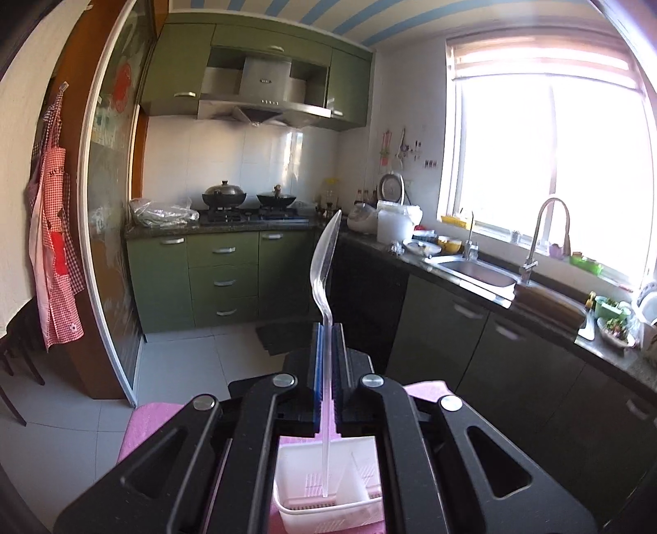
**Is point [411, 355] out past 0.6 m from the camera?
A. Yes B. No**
A

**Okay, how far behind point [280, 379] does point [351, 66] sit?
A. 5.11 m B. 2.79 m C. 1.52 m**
C

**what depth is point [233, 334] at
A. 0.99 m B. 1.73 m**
B

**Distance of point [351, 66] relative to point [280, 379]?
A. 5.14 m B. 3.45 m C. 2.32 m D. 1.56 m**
C

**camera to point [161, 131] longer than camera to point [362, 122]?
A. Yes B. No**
B

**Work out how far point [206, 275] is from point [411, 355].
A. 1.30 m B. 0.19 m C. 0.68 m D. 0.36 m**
A

